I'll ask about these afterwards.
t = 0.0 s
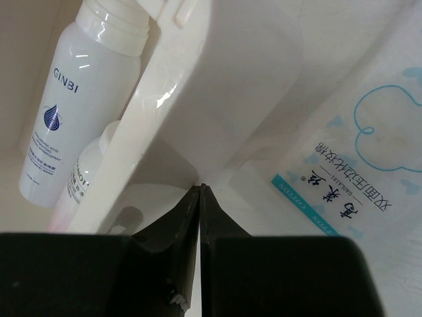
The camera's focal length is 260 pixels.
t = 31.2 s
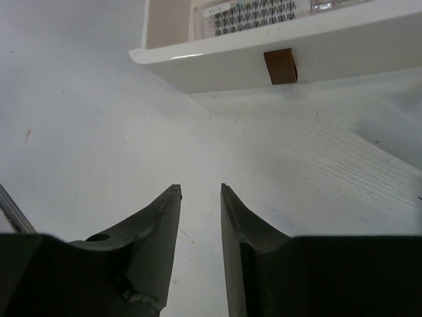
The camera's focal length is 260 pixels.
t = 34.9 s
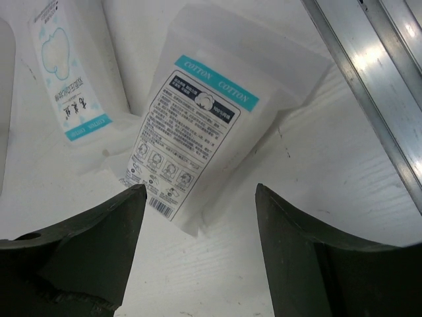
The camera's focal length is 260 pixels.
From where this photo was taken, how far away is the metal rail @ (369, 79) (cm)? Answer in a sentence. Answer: The depth of the metal rail @ (369, 79) is 16.0 centimeters.
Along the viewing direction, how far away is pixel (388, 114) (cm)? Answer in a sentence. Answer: The distance between the lens and pixel (388, 114) is 16.0 centimeters.
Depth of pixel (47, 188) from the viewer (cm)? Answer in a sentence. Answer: From the lens, pixel (47, 188) is about 34.2 centimeters away.
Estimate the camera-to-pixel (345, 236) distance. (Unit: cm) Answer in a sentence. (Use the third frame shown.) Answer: The z-distance from the camera to pixel (345, 236) is 7.8 centimeters.
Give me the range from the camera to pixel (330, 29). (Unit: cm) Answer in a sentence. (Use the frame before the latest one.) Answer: From where the picture was taken, pixel (330, 29) is about 15.9 centimeters away.
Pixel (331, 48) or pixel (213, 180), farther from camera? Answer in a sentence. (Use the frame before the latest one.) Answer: Between pixel (331, 48) and pixel (213, 180), the one lying at greater depth is pixel (213, 180).
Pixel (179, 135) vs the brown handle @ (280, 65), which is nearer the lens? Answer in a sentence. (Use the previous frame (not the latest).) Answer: Of pixel (179, 135) and the brown handle @ (280, 65), the one in front from the camera's view is the brown handle @ (280, 65).
